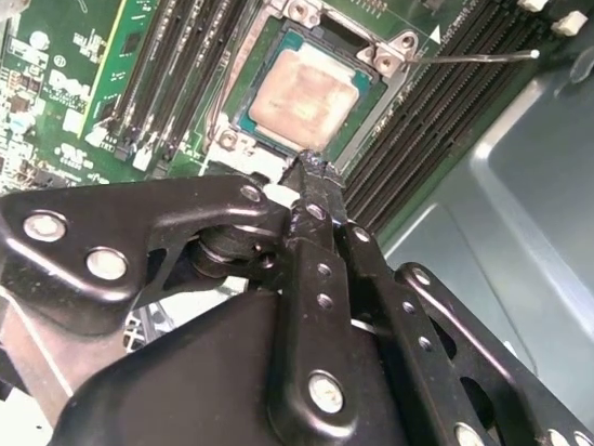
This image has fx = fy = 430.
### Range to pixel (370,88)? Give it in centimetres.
About 20.6 centimetres.

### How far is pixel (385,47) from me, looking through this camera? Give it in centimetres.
About 19.2 centimetres.

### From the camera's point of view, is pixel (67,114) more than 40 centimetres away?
No.

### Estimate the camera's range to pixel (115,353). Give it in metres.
About 0.065 metres.

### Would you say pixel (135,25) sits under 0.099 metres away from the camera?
No.

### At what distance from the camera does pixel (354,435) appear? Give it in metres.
About 0.067 metres.

